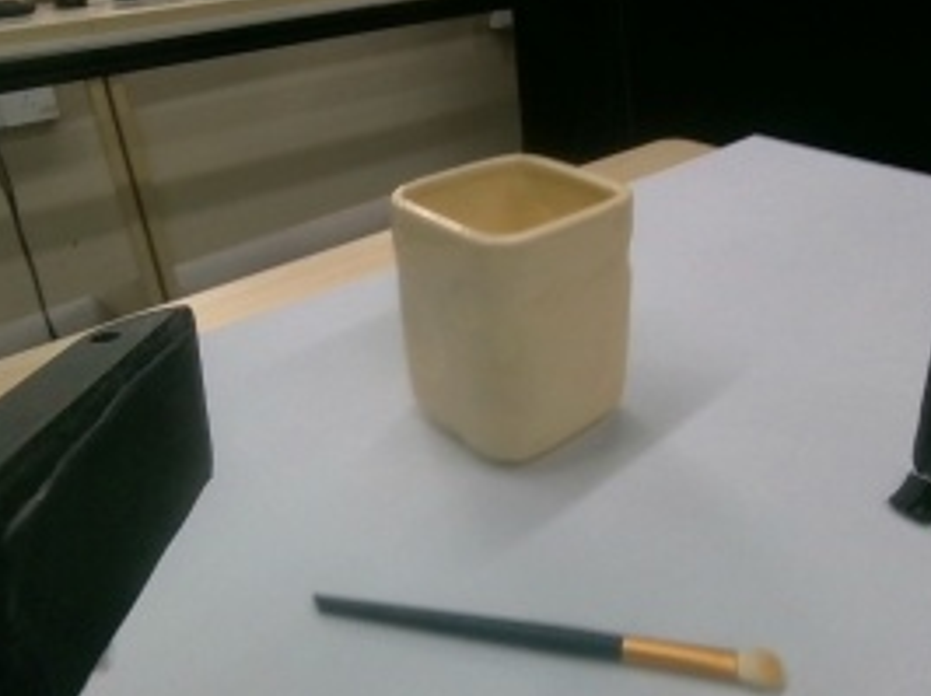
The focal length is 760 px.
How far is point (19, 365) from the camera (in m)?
0.46
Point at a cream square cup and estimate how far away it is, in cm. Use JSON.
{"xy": [516, 299], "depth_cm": 28.1}
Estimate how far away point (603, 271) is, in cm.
30.4
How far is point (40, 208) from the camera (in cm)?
130.9
